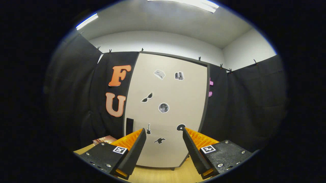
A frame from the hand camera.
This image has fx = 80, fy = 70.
What's the depth of pixel x=216, y=105 in this frame? No need to be exact.
Pixel x=216, y=105 sits about 930 millimeters away.

What's the depth of the dark vertical handle at x=129, y=126 in this frame? No need to be exact.
The dark vertical handle at x=129, y=126 sits about 278 millimeters away.

What's the depth of the shoe cabinet at x=165, y=112 in this frame? No need to be exact.
The shoe cabinet at x=165, y=112 sits about 297 millimeters away.

